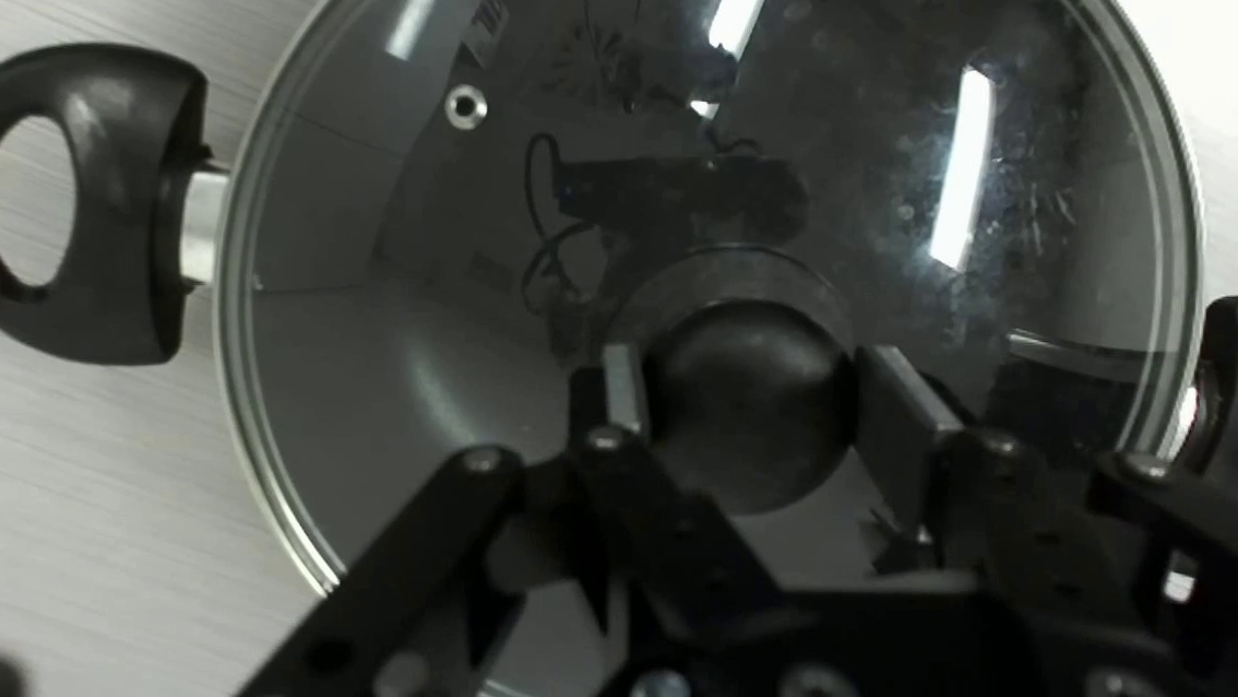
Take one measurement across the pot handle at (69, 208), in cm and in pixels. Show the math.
True size ≈ 8.5 cm
Edge pixels: (45, 353), (97, 44)
Apparent size = √((97 − 45)² + (353 − 44)²) = 313 px
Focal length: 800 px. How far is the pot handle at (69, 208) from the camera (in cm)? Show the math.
Depth = focal length × true size / apparent size = 800 × 8.5 / 313 = 21.7 cm
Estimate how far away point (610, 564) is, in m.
0.106
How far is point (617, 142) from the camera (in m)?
0.191
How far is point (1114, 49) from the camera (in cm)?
19.1
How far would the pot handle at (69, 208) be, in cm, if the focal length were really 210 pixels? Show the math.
Depth = focal length × true size / apparent size = 210 × 8.5 / 313 = 5.7 cm
